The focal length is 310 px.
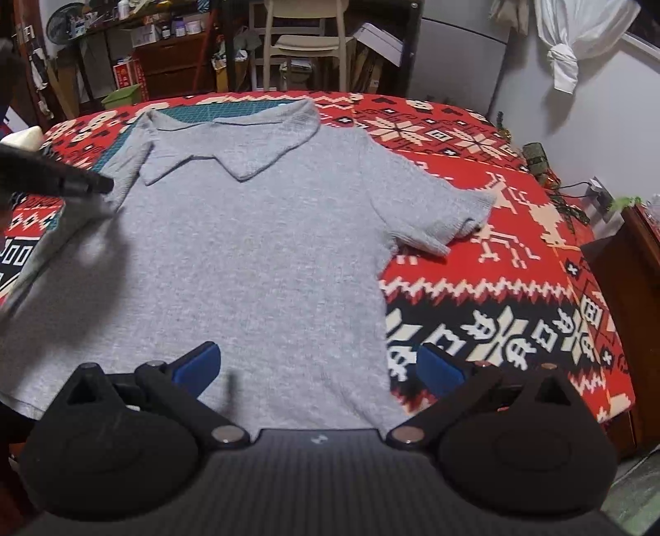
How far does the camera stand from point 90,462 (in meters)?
0.036

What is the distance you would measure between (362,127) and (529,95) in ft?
4.509

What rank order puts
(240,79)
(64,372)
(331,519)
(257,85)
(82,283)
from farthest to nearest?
(257,85)
(240,79)
(82,283)
(64,372)
(331,519)

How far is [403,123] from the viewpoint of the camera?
0.408 m

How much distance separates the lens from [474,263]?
0.240 metres

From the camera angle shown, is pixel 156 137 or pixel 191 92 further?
pixel 191 92

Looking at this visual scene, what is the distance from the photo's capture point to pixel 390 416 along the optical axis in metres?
0.155

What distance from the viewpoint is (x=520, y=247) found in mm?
255

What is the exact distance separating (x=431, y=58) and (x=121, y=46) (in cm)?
212.1

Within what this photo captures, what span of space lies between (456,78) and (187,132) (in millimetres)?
1513

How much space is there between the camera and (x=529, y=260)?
24.4 centimetres

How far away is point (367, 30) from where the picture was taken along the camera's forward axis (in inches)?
45.13

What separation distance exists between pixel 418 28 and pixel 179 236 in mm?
1534

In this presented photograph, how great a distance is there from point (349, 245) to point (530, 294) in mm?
165

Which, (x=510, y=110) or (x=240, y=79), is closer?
(x=510, y=110)

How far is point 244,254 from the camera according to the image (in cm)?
23.4

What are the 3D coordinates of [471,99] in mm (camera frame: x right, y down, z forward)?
(843, -941, 1340)

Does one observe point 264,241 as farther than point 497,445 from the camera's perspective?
Yes

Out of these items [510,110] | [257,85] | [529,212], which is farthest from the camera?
[257,85]

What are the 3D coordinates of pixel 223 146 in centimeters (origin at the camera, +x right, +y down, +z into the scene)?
(-11.3, -14.7, 33.2)

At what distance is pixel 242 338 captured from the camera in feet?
0.626

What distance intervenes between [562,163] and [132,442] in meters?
1.502

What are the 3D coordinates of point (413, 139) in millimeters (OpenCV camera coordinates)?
(130, -178, 376)
